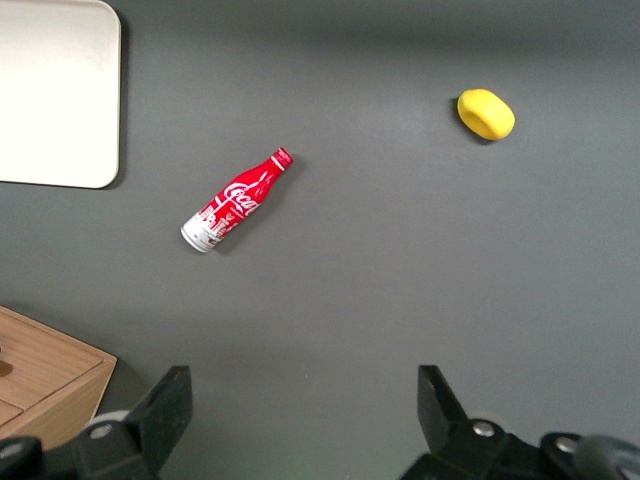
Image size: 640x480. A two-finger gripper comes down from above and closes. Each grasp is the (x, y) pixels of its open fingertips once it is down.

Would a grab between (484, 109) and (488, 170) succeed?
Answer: No

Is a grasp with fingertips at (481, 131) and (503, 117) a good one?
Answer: No

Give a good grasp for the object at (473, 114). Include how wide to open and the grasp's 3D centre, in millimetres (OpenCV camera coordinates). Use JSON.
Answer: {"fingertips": [[482, 85], [485, 146]], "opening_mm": 85, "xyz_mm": [227, -177, 546]}

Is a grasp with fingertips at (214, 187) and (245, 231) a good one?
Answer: Yes

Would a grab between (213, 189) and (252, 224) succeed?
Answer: Yes

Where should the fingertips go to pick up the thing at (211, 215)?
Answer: [[224, 180], [258, 216]]

